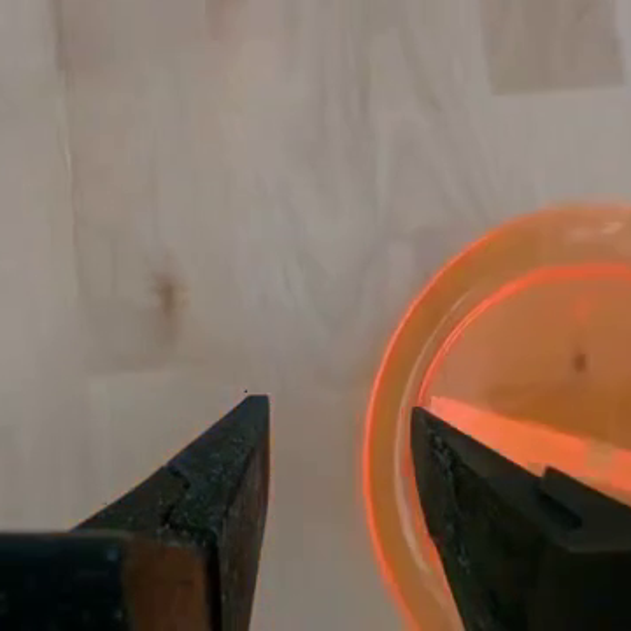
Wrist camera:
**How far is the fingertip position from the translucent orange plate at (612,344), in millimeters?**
120 millimeters.

